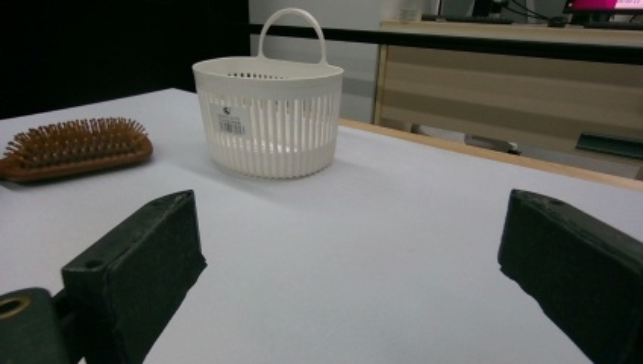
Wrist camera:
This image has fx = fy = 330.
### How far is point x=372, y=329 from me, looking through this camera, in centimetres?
18.0 cm

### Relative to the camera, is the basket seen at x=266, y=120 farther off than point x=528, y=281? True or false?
true

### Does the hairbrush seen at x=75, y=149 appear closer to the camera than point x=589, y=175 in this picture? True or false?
true

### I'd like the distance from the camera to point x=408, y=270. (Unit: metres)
0.222 m

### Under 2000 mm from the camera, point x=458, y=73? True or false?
true

